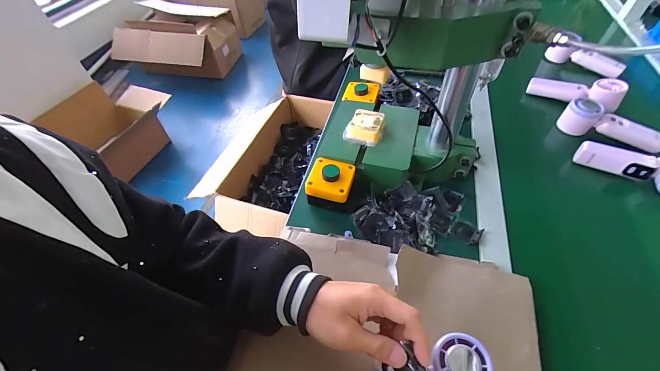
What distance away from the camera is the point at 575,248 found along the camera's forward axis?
57.5 cm

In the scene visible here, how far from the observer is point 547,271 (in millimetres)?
602

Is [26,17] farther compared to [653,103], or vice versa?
[26,17]

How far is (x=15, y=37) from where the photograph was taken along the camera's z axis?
141.1 cm

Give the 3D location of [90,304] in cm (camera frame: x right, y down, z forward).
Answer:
(-17.3, 8.6, 21.4)

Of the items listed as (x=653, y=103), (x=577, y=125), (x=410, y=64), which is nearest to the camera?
(x=410, y=64)

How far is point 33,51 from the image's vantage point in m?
1.470

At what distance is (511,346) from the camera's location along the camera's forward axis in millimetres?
349

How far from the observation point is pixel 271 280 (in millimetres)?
307

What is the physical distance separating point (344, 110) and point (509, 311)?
1.437 ft

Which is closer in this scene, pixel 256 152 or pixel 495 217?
pixel 495 217

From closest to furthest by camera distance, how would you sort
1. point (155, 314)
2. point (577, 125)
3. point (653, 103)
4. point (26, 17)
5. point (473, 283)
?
1. point (155, 314)
2. point (473, 283)
3. point (577, 125)
4. point (653, 103)
5. point (26, 17)

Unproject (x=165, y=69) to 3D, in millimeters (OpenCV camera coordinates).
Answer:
(-1150, -810, 2068)

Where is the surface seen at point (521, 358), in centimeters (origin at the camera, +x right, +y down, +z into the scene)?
(22.0, 19.9, 34.0)

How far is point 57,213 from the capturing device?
215 mm

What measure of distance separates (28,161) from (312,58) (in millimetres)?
816

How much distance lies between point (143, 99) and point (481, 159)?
1697mm

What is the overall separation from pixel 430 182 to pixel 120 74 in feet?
7.846

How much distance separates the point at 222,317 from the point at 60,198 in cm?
18.7

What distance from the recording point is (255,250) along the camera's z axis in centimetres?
33.3

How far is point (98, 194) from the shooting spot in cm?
24.7

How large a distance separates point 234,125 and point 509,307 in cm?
169.1

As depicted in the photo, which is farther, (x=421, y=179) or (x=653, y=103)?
(x=653, y=103)
